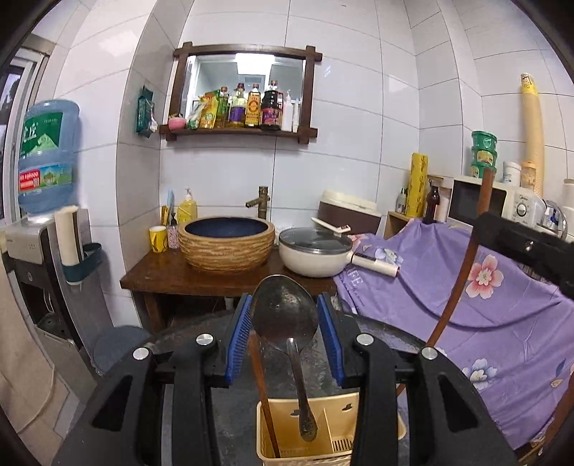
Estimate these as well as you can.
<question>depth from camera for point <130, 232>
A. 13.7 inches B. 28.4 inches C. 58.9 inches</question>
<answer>B.</answer>
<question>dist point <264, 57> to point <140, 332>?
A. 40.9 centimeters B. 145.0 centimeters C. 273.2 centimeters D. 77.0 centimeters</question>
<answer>B.</answer>
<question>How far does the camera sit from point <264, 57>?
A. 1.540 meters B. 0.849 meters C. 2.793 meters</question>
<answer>B.</answer>
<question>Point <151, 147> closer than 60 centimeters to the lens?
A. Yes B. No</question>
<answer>B.</answer>
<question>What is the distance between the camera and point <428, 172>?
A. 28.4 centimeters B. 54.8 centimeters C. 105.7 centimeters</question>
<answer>C.</answer>
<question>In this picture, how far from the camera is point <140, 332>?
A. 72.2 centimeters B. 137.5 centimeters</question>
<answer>A.</answer>
